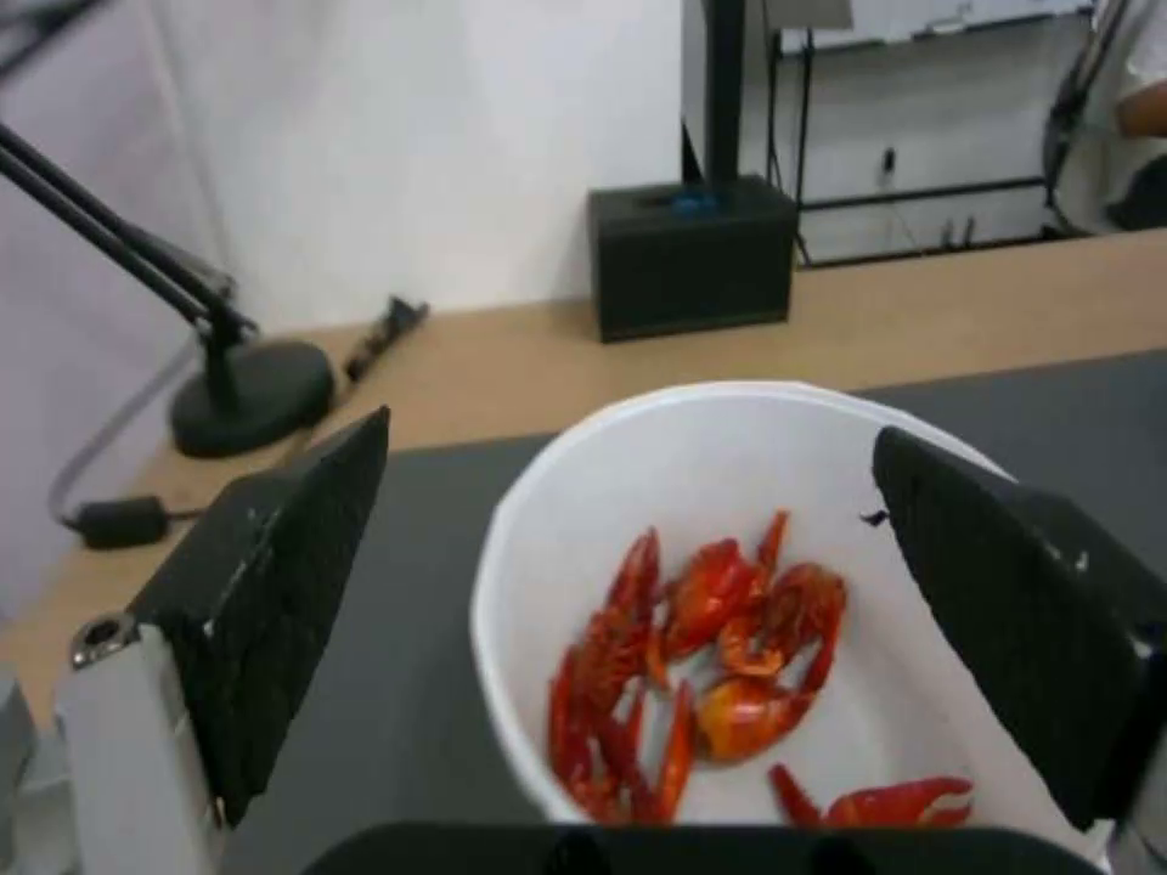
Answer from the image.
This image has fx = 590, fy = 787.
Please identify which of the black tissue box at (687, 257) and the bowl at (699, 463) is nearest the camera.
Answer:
the bowl
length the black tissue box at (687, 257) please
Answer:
around 204 millimeters
